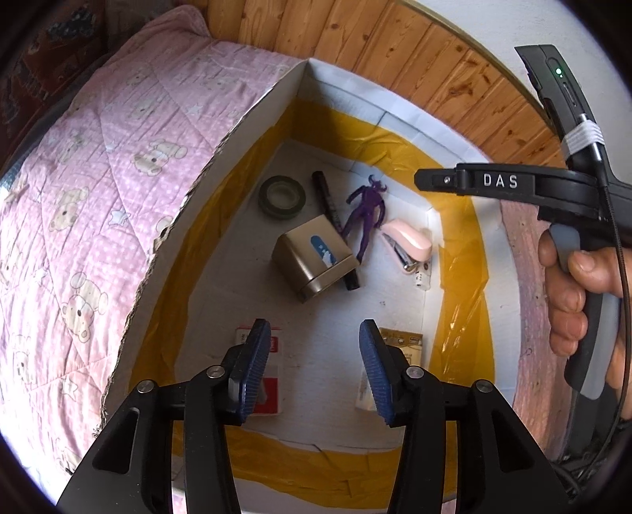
[request] Is pulling the pale pink stapler to the right in the photo a way to move it away from the dark green tape roll?
[reply] yes
[request] The gripper is over the pale pink stapler and must go to the dark green tape roll. Which way across the image should it move, left or right?
[reply] left
